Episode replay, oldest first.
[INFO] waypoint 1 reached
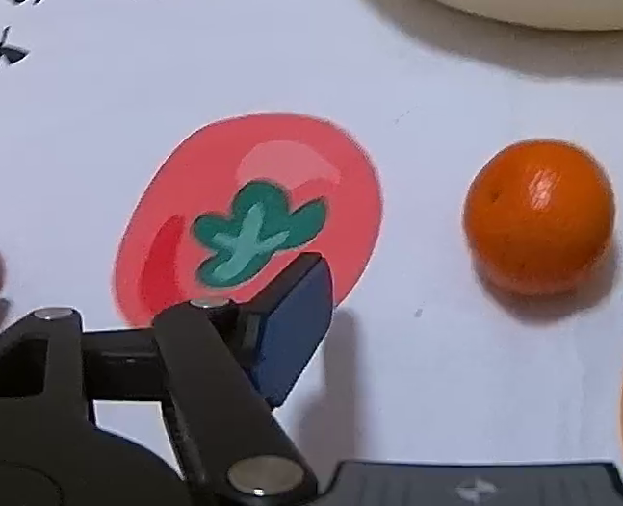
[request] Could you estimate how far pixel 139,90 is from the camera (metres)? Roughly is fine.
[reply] The camera is 0.25 m from pixel 139,90.
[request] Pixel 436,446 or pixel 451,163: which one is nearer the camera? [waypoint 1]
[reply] The closer one is pixel 436,446.
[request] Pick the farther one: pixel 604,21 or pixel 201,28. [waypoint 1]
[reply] The more distant is pixel 201,28.
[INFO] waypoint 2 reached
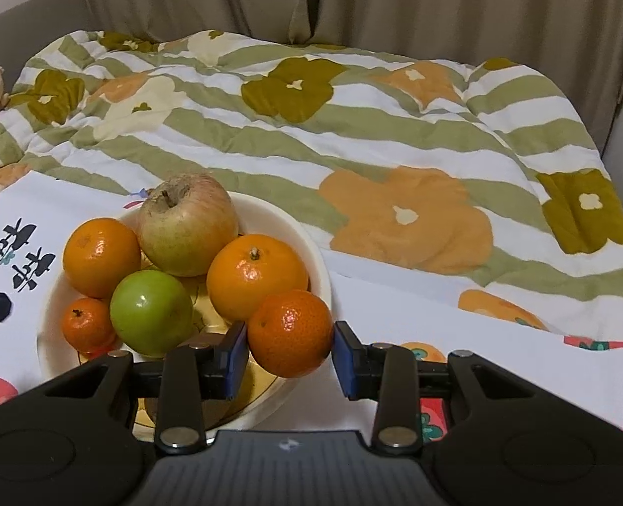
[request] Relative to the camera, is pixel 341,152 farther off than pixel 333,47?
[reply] no
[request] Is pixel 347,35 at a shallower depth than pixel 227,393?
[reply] no
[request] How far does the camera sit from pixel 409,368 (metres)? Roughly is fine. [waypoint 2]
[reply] 0.09 m.
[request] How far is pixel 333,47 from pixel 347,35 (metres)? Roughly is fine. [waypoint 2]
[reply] Straight line: 0.08 m.
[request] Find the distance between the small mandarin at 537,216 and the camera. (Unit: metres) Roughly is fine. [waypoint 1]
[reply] I'd estimate 0.15 m.
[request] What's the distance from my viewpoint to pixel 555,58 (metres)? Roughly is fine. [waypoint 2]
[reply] It's about 0.85 m away.
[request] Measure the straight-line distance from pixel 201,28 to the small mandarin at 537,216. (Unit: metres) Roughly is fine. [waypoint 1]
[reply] Looks like 0.16 m.
